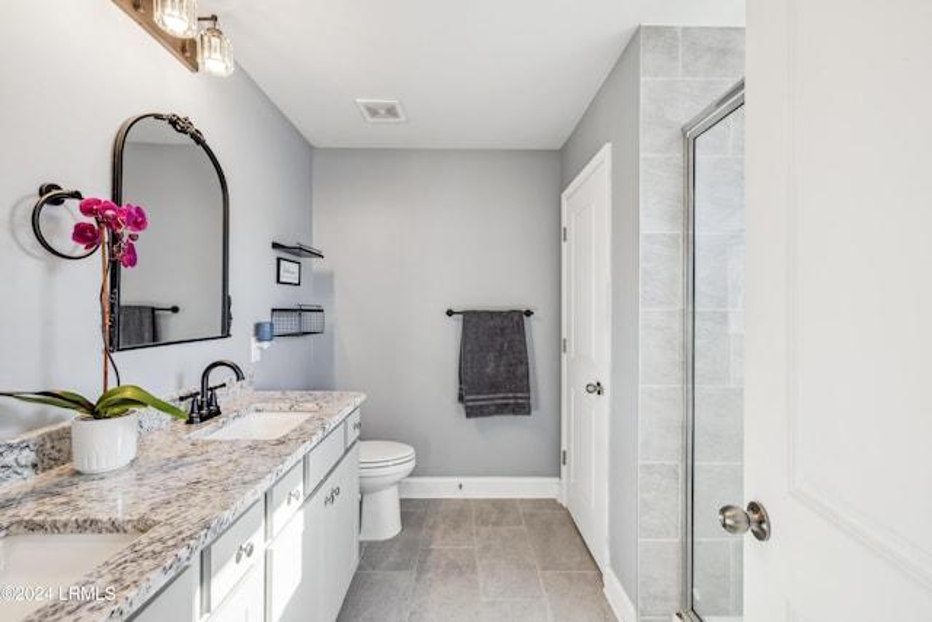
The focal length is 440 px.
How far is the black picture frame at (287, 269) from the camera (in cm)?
251.2
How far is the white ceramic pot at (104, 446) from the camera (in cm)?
101.9
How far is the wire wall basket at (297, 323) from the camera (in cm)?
259.2
